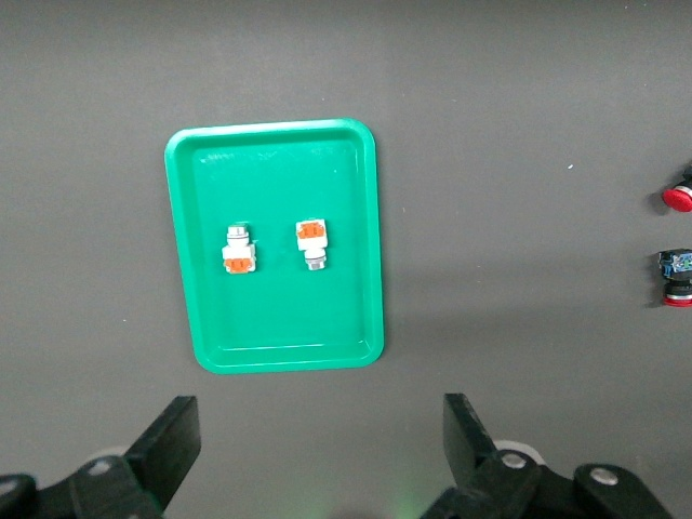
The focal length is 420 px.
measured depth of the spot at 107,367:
0.62 m
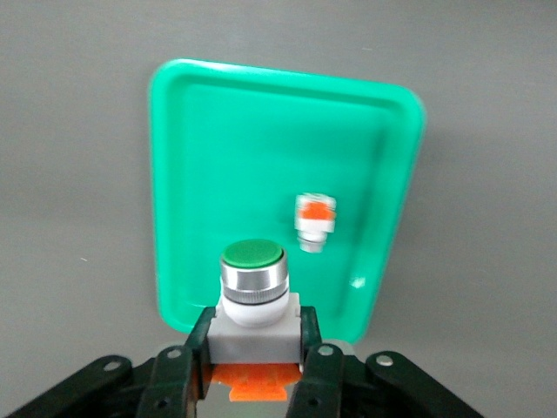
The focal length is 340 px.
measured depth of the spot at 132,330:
0.48 m
